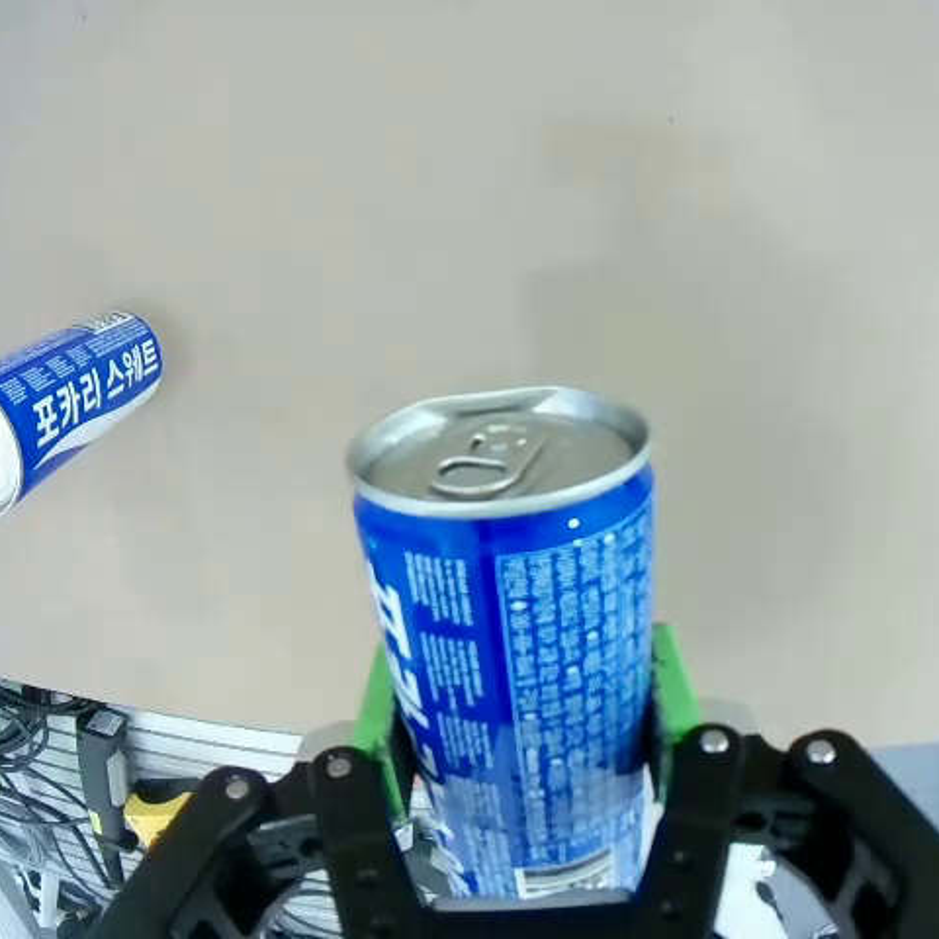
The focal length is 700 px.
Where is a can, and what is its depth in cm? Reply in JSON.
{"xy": [505, 503], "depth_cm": 10.7}
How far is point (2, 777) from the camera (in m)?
0.54
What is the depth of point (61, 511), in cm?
34.4
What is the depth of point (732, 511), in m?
0.38
